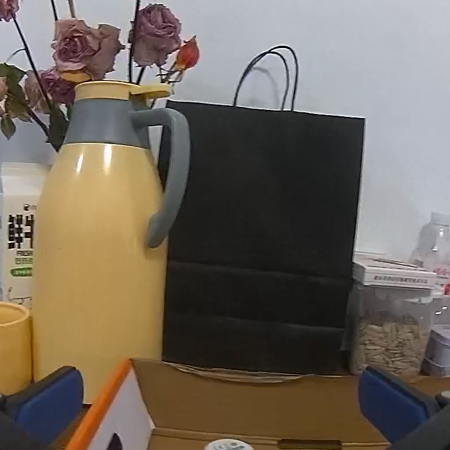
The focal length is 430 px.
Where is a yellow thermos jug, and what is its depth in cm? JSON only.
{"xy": [103, 217], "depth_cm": 37.2}
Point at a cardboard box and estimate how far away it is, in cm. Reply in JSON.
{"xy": [152, 421], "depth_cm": 35.0}
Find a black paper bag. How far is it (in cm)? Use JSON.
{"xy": [264, 230], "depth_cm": 51.8}
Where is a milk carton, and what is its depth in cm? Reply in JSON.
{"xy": [20, 180], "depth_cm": 45.9}
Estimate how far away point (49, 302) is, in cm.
38.4
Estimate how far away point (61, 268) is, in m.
0.376
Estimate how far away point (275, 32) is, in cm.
58.4
